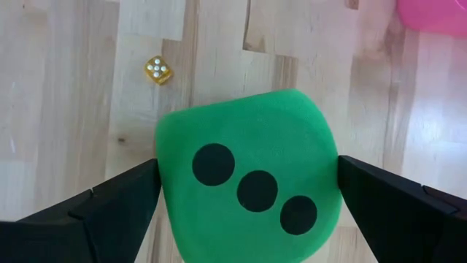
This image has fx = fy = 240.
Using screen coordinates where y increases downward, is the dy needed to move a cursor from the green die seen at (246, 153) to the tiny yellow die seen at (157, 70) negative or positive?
negative
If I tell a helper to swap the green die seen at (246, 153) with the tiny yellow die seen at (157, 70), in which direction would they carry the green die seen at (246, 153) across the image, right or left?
left
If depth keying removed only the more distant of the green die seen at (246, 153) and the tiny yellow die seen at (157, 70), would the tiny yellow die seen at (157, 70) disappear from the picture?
yes
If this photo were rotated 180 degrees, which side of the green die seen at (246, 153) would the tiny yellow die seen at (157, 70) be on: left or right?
right
